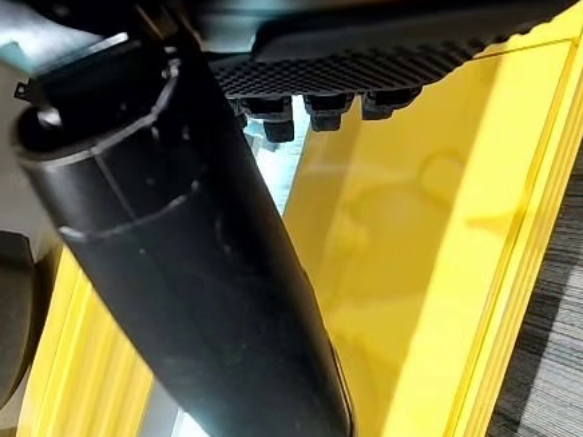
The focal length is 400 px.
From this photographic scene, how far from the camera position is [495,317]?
1.176ft

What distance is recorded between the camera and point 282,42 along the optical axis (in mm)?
62

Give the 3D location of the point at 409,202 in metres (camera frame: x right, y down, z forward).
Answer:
(0.147, -0.019, 0.505)

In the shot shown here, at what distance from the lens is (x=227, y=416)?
0.07m

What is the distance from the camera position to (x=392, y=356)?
17.72 inches

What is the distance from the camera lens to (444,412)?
1.214 feet

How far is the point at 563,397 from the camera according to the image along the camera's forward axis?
1.659 feet

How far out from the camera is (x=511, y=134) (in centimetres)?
41.5

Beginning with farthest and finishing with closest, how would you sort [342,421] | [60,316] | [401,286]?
1. [401,286]
2. [60,316]
3. [342,421]

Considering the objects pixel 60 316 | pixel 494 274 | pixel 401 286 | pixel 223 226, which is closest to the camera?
pixel 223 226

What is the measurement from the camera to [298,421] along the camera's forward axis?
2.86 inches

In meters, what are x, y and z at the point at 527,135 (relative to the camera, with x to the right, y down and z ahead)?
(0.228, -0.079, 0.398)

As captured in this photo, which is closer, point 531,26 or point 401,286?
point 531,26

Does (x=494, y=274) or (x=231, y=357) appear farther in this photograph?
(x=494, y=274)

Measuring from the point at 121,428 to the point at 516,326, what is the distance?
1.112 ft

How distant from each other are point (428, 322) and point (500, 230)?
0.12m

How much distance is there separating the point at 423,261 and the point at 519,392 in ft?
0.89

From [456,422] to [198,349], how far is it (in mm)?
365

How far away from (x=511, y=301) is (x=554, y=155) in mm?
141

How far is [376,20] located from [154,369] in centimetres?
6.4

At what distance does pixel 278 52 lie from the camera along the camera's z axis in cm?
6.4

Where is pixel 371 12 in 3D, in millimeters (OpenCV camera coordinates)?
(11, -28, 57)
